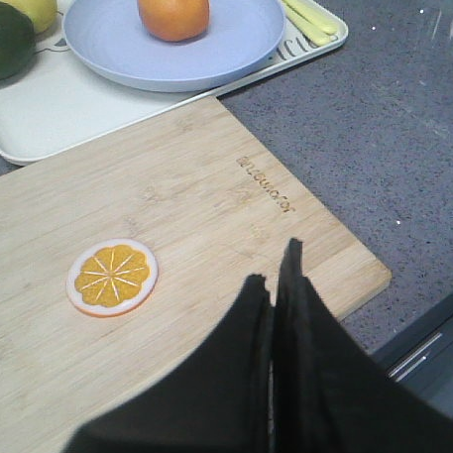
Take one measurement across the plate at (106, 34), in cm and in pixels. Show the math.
Physical span ≈ 21.1 cm
Edges: (65, 38), (281, 38)
Span in pixels = 281 - 65 = 216 px
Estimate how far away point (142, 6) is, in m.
0.490
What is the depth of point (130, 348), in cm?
29.3
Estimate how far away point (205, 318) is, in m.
0.309
